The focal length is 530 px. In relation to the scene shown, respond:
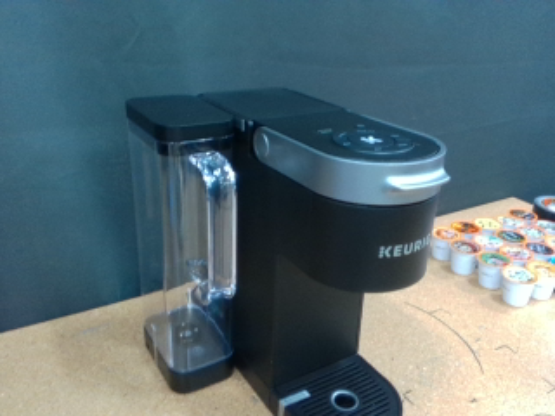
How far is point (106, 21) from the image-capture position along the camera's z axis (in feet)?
1.993

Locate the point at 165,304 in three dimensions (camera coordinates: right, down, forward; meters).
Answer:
(-0.125, 0.100, 0.551)

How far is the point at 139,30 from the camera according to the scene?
0.627m

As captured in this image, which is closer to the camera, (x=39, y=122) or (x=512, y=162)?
(x=39, y=122)

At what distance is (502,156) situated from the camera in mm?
1054

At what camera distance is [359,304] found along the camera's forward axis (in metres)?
0.584

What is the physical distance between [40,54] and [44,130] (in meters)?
0.086

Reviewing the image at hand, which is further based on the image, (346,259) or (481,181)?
(481,181)

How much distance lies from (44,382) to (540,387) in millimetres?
566

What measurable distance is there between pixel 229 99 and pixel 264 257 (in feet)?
0.573

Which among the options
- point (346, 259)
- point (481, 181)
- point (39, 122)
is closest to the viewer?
point (346, 259)

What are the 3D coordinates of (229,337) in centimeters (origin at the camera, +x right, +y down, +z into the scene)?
(-6.4, 14.6, 60.0)

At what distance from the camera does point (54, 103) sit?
0.614 m

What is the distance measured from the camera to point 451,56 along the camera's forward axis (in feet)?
2.796

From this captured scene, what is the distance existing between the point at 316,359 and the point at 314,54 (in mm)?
412

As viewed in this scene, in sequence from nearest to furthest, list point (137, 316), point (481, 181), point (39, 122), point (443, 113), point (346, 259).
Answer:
point (346, 259), point (39, 122), point (137, 316), point (443, 113), point (481, 181)

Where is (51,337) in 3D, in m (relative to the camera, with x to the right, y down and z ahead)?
(-0.294, 0.162, 0.669)

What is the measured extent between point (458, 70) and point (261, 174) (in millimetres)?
531

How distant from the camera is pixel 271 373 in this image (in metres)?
0.552

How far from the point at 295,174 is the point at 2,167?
0.376 metres

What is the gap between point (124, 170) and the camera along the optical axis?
0.686 m

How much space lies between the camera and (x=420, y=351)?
2.207ft

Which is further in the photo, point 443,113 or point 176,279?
point 443,113
